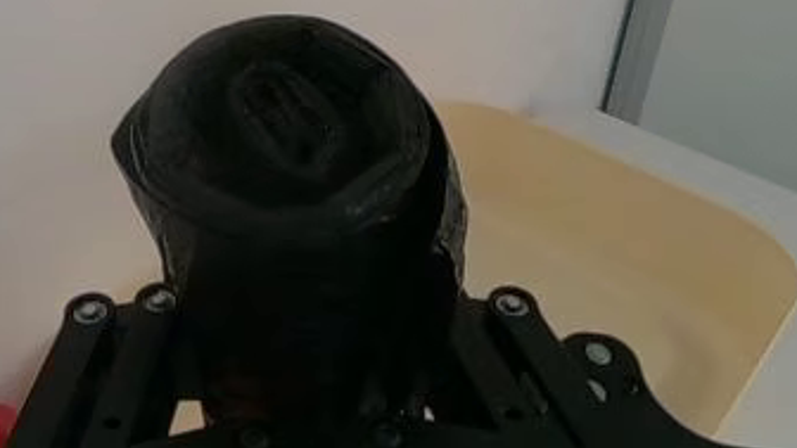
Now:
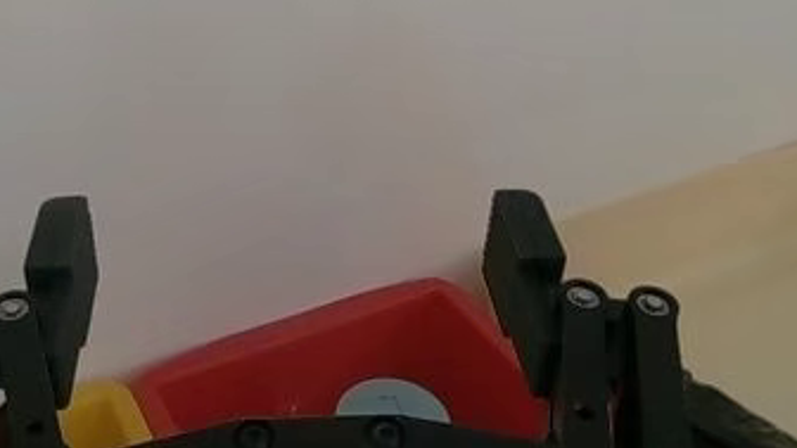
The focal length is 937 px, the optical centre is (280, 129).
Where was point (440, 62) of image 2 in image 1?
out of view
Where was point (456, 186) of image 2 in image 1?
out of view
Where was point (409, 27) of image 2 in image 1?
out of view
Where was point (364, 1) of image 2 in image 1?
out of view
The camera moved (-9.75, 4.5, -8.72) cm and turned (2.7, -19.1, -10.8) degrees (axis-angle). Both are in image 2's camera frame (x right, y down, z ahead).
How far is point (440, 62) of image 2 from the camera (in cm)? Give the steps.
Match in image 1: out of view, so can't triangulate
Estimated depth ≈ 44.5 cm
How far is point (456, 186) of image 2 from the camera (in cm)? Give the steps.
Match in image 1: out of view, so can't triangulate
Estimated depth ≈ 49.5 cm
